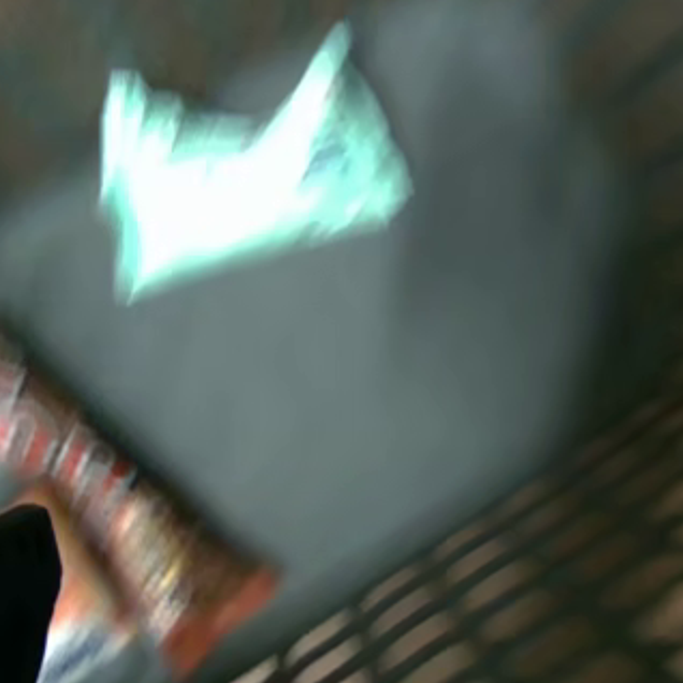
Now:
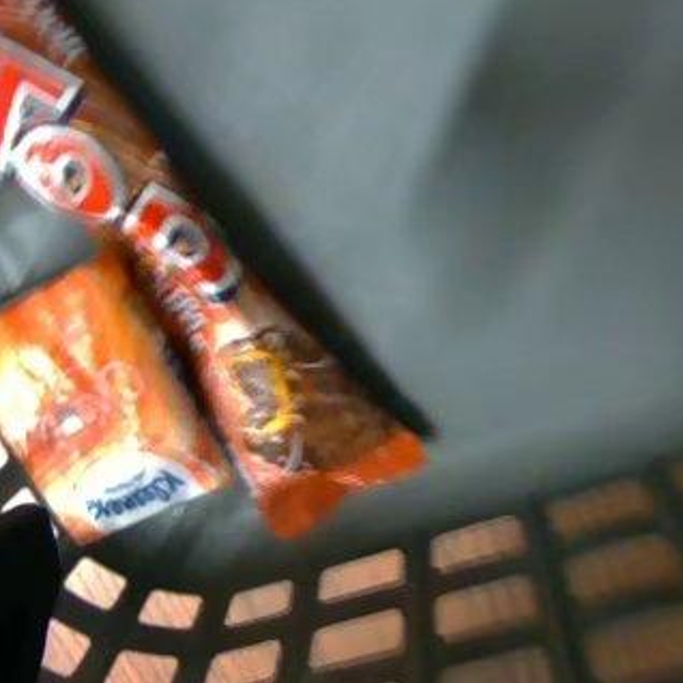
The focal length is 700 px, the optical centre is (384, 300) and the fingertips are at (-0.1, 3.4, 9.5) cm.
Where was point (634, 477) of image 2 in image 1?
[410, 566]
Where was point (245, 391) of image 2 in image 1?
[145, 557]
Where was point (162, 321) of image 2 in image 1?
[81, 530]
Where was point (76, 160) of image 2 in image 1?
[25, 416]
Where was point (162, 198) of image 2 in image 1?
[82, 433]
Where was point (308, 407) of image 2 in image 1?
[193, 557]
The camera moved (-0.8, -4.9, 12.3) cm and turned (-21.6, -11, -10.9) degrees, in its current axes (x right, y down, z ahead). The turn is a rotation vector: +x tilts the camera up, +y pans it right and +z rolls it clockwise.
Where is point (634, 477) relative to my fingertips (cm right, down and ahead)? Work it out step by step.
Match in image 1: (410, 566)
Lens distortion: small
Corrected for the turn = (410, 566) rotated by (21.6, 11, 10.9) degrees = (517, 306)
Shift in y = 306 - 477 = -171 px
Pixels from centre = 306 - 300 = 6 px
Depth = (focal length × move down - pixels from centre × move ahead) / shift = (700 × (-4.9) - 6 × 12.3) / (-171) = (-3430 - 73.8) / (-171) = -3503.8 / (-171) = 20.5 cm
Right of the camera = (x - centre x) × depth / focal length = (634 - 384) × 20.5 / 700 = 7.3 cm
Down from the camera = (y - centre y) × depth / focal length = (477 - 300) × 20.5 / 700 = 5.2 cm
From the fingertips = (right, down, depth) - fingertips = (7.3, 5.2, 20.5) - (-0.1, 3.4, 9.5) = (7.4, 1.8, 11.0) cm
Would the fingertips close on that exact spot? no
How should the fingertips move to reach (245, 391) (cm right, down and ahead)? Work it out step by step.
Match in image 1: (145, 557)
Lens distortion: small
Corrected for the turn = (145, 557) rotated by (21.6, 11, 10.9) degrees = (281, 246)
Shift in y = 246 - 391 = -145 px
Pixels from centre = 246 - 300 = -54 px
Depth = (focal length × move down - pixels from centre × move ahead) / shift = (700 × (-4.9) - (-54) × 12.3) / (-145) = (-3430 - (-664.2)) / (-145) = -2765.8 / (-145) = 19.1 cm
Right of the camera = (x - centre x) × depth / focal length = (245 - 384) × 19.1 / 700 = -3.8 cm
Down from the camera = (y - centre y) × depth / focal length = (391 - 300) × 19.1 / 700 = 2.5 cm
From the fingertips = (right, down, depth) - fingertips = (-3.8, 2.5, 19.1) - (-0.1, 3.4, 9.5) = (-3.7, -0.9, 9.6) cm
Would the fingertips close on that exact spot? no
